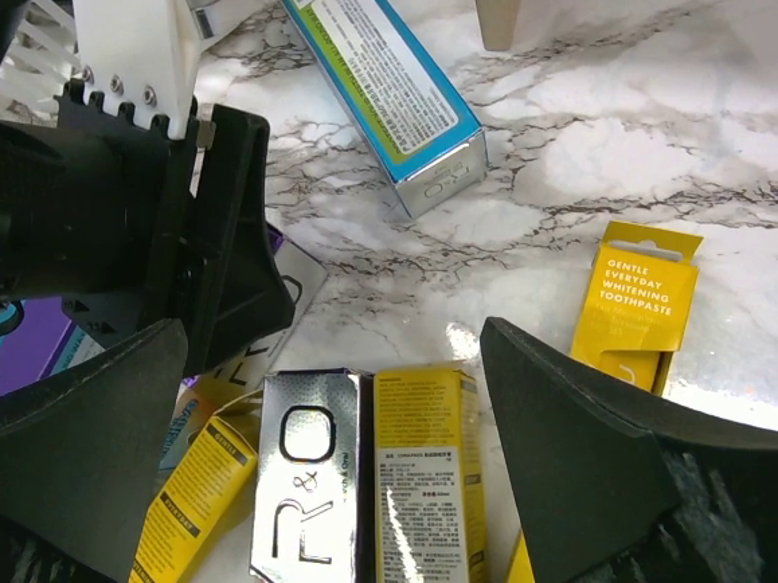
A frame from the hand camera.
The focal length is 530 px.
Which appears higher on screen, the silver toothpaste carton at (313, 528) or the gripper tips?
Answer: the gripper tips
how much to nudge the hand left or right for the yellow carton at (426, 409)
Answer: 3.7 cm to the right
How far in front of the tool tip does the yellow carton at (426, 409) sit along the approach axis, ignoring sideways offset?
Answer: about 1.2 cm
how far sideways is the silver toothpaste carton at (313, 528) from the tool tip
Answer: 0.9 cm to the left
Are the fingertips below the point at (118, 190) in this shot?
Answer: yes
